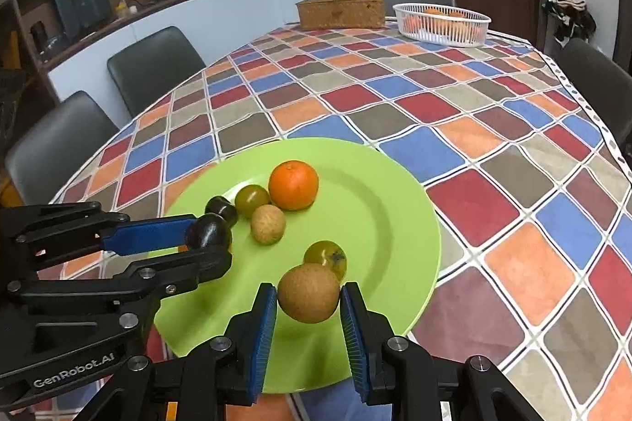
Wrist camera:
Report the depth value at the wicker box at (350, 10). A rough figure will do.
Approx. 0.64 m.

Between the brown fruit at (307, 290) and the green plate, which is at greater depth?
The green plate.

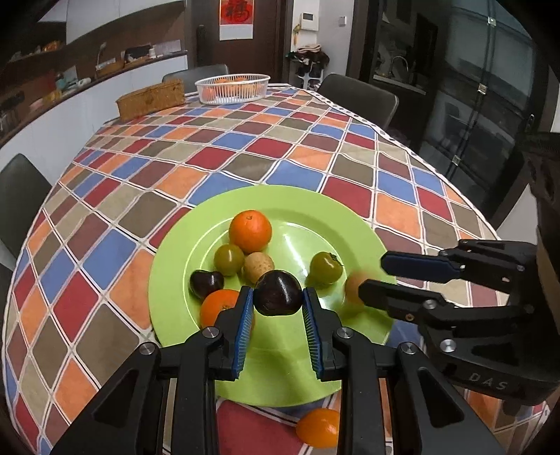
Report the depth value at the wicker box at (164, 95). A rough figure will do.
Approx. 0.55 m.

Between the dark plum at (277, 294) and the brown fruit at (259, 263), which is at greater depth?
The brown fruit.

